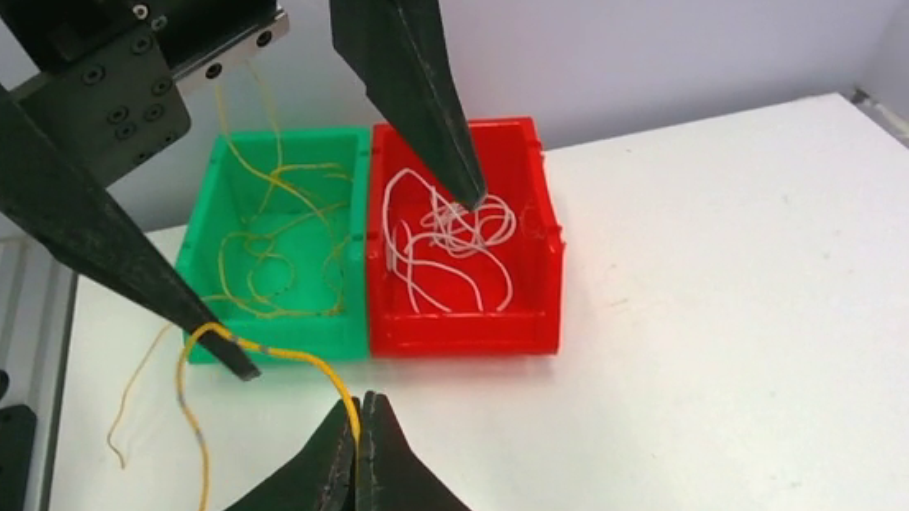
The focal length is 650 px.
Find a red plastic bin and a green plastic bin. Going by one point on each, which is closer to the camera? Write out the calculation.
Red plastic bin: pixel (523, 329), depth ≈ 40.5 cm
Green plastic bin: pixel (319, 260), depth ≈ 50.4 cm
Depths: 40.5 < 50.4
Answer: red plastic bin
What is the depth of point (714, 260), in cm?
47.6
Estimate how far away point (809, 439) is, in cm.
38.0
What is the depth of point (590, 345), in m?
0.436
